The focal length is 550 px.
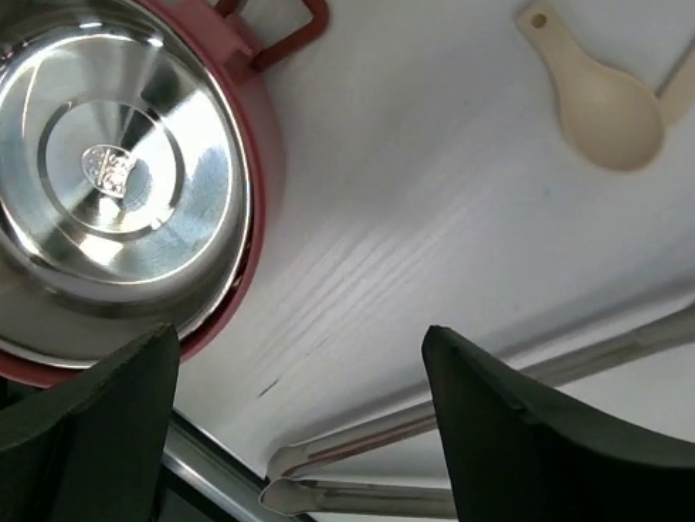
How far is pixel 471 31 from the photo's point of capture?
22.2 centimetres

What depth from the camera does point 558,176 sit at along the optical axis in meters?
0.240

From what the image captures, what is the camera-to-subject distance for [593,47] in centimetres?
22.4

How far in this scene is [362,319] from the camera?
26.0 cm

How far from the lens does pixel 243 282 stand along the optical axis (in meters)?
0.189

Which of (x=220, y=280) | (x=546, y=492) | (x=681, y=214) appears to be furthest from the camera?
(x=681, y=214)

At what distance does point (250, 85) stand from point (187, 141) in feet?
0.156

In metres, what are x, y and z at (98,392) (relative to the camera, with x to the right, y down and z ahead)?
(-0.044, 0.023, 0.093)

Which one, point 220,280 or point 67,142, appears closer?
point 220,280

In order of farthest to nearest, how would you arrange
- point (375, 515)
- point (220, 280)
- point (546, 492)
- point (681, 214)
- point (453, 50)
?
1. point (375, 515)
2. point (681, 214)
3. point (453, 50)
4. point (220, 280)
5. point (546, 492)

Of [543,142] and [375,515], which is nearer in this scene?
[543,142]

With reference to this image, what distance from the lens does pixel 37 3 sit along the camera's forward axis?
179 millimetres

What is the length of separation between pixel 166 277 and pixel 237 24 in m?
0.111

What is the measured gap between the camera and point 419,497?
0.926 ft

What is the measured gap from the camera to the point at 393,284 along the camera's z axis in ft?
0.835

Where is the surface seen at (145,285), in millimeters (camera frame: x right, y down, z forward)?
(-92, 11, 247)

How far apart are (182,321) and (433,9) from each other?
0.156 m

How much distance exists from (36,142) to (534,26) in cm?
21.1

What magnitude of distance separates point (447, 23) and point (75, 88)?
154 millimetres

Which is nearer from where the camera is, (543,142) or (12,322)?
(12,322)

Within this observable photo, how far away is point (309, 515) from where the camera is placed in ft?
0.974

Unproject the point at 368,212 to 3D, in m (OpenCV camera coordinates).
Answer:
(0.009, -0.021, 0.244)

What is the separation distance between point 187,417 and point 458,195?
173mm
